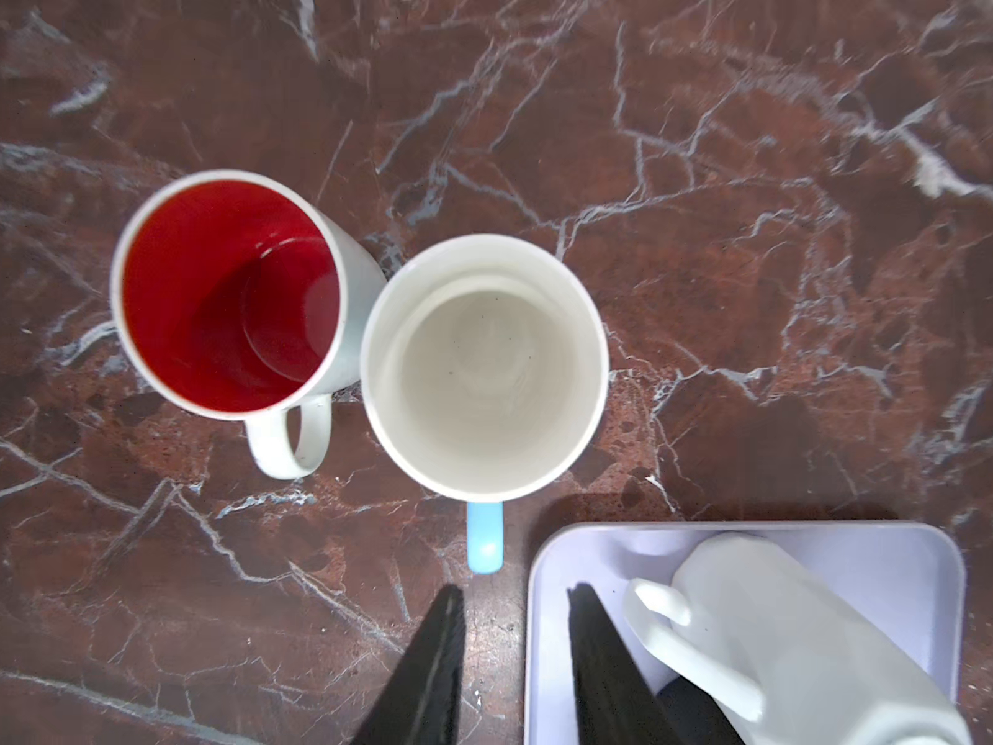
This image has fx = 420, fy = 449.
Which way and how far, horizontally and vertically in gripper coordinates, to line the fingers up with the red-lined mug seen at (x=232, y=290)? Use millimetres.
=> Left: 139 millimetres / up: 28 millimetres
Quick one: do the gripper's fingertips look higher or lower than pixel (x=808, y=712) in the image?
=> Higher
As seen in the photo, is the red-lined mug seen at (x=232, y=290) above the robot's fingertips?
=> Yes
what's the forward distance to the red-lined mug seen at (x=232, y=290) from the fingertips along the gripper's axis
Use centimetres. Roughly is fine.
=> Approximately 14 centimetres
